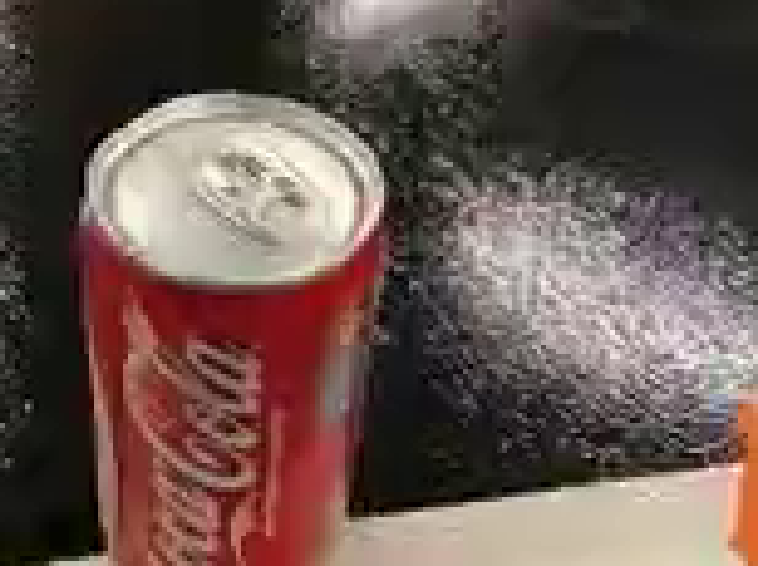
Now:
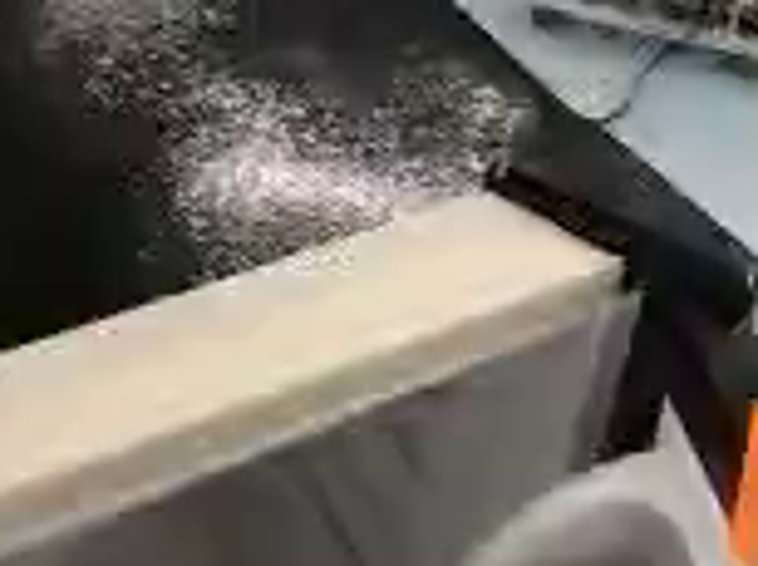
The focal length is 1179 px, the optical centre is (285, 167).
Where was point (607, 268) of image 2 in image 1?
out of view
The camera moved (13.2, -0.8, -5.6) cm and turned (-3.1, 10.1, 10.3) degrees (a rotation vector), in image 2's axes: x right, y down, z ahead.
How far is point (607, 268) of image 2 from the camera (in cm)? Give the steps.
Same point in image 1: out of view, so can't triangulate
Depth ≈ 39.5 cm
